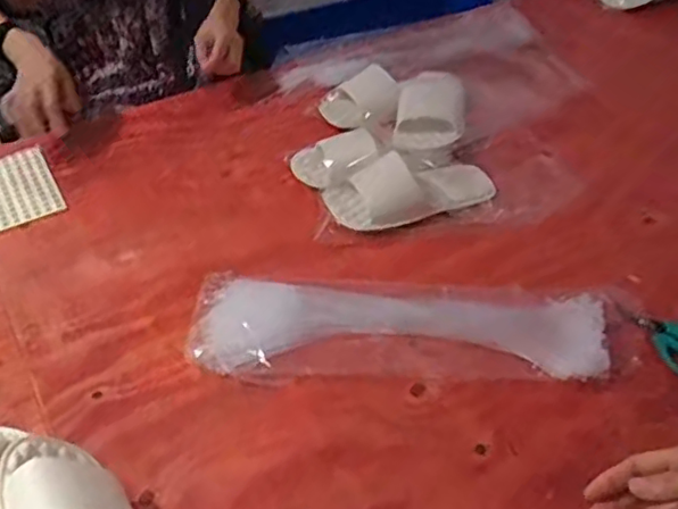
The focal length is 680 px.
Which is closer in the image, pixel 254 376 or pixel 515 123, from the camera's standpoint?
pixel 254 376

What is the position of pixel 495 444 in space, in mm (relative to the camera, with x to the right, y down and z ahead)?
(147, 179, 638)

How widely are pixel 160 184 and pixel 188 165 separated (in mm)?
51

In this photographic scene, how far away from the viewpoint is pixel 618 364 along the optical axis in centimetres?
67.3

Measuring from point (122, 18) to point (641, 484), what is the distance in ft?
3.395

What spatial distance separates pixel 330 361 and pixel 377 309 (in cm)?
8.7

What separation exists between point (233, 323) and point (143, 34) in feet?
2.144

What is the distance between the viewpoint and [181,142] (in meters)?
1.017

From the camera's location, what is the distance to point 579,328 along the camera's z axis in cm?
71.0

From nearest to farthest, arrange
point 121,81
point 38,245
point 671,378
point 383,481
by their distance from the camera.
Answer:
1. point 383,481
2. point 671,378
3. point 38,245
4. point 121,81

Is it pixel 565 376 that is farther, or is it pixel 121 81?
pixel 121 81

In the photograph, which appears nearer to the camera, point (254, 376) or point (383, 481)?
point (383, 481)

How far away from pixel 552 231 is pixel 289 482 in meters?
0.501

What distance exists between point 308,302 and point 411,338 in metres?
0.121

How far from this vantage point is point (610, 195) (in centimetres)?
85.6

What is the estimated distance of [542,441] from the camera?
63.9cm

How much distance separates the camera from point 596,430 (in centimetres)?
64.1

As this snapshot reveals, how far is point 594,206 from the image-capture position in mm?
876

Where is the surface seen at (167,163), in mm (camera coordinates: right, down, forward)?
(-249, -133, 986)

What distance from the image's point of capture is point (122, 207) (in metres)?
0.917

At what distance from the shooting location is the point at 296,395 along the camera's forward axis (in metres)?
0.672

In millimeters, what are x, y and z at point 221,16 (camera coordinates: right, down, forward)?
(-181, -366, 1042)

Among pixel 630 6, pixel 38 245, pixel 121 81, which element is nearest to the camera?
pixel 38 245
